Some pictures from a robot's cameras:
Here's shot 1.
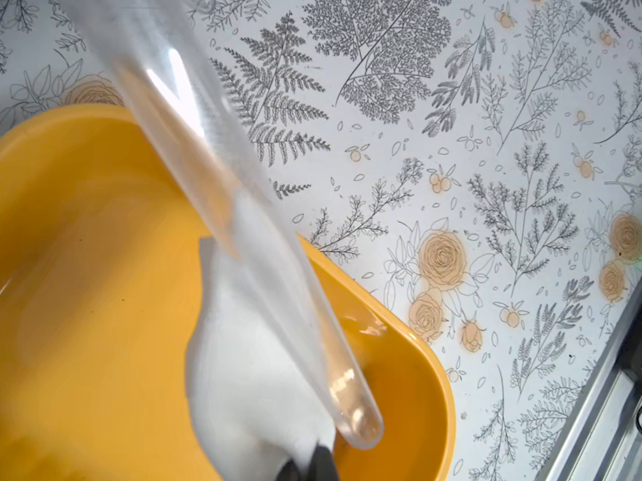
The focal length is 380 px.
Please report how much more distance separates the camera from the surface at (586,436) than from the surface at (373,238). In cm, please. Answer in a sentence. The offset in depth of the surface at (586,436) relative to the surface at (373,238) is 4.3 cm.
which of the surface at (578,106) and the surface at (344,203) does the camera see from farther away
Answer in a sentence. Depth comparison of the surface at (578,106) and the surface at (344,203): the farther is the surface at (578,106).
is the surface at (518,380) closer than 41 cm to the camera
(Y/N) Y
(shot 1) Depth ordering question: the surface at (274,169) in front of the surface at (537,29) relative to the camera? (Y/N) Y
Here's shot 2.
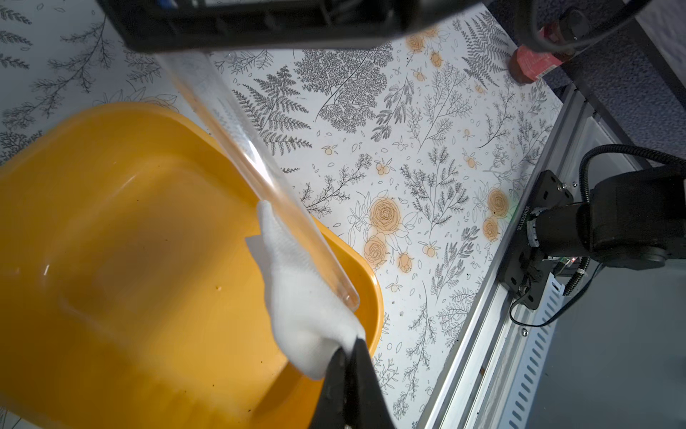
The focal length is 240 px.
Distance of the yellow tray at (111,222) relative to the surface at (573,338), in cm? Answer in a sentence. The estimated distance from the yellow tray at (111,222) to the surface at (573,338) is 56.0 cm.
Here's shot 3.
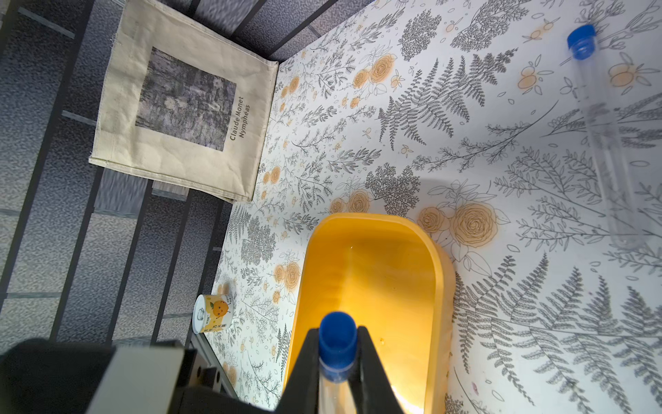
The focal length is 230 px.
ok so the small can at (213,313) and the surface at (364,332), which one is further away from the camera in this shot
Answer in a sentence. Seen from the camera, of the small can at (213,313) and the surface at (364,332) the further one is the small can at (213,313).
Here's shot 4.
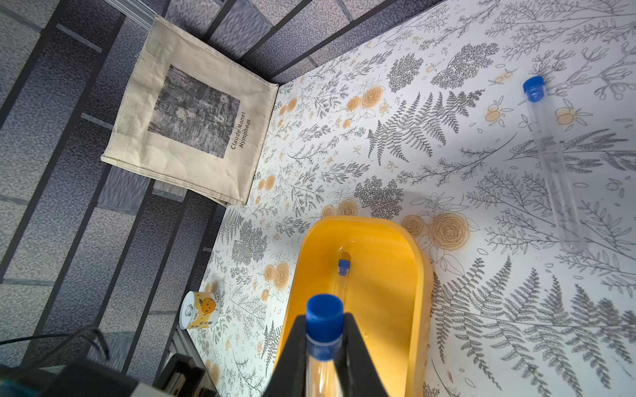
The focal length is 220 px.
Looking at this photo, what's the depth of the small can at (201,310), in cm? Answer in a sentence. Seen from the camera, the small can at (201,310) lies at a depth of 49.3 cm.
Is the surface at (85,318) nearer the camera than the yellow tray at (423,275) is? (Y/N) N
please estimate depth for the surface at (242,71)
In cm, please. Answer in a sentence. The surface at (242,71) is at a depth of 62.5 cm.
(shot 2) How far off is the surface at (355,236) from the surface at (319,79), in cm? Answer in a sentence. The real-world distance between the surface at (319,79) and the surface at (355,236) is approximately 17.4 cm.
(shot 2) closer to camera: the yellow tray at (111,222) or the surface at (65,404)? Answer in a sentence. Comparing the yellow tray at (111,222) with the surface at (65,404), the nearer to the camera is the surface at (65,404).
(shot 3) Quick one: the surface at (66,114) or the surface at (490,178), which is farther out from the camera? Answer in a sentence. In terms of distance to the camera, between the surface at (490,178) and the surface at (66,114) the larger belongs to the surface at (66,114).
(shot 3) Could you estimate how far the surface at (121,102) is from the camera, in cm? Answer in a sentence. The picture puts the surface at (121,102) at a depth of 44.6 cm.
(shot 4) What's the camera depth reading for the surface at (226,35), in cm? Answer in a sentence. The surface at (226,35) sits 57.7 cm from the camera.
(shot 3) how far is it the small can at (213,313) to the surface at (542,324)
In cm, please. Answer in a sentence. As the crow flies, the small can at (213,313) to the surface at (542,324) is 53.9 cm.
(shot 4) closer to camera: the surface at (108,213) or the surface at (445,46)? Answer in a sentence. Of the surface at (445,46) and the surface at (108,213), the one nearer the lens is the surface at (445,46).
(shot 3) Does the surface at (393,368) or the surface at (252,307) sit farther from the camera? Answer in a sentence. When the surface at (393,368) and the surface at (252,307) are compared by camera distance, the farther is the surface at (252,307).
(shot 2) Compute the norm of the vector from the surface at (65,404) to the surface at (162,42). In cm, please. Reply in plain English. Straight-line distance, the surface at (65,404) to the surface at (162,42): 18.6 cm.
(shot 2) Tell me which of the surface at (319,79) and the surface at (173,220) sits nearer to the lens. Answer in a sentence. Looking at the surface at (319,79) and the surface at (173,220), what sits nearer the lens is the surface at (173,220).
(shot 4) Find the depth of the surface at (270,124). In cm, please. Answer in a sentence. The camera sees the surface at (270,124) at a depth of 63.3 cm.
